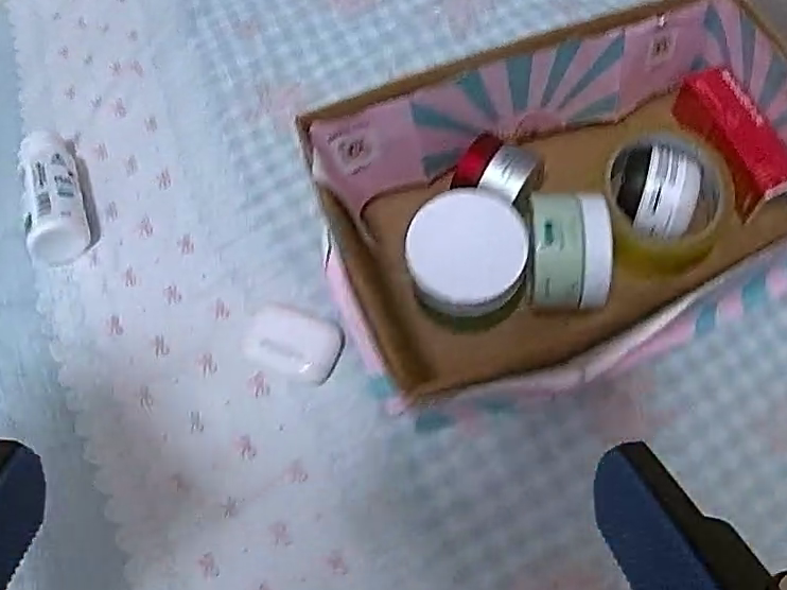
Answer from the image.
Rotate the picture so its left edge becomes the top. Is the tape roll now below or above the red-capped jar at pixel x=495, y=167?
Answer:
below
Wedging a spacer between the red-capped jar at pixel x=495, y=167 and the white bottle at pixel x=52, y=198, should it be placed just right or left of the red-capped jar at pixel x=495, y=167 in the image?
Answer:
left
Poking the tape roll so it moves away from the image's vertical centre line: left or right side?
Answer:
left
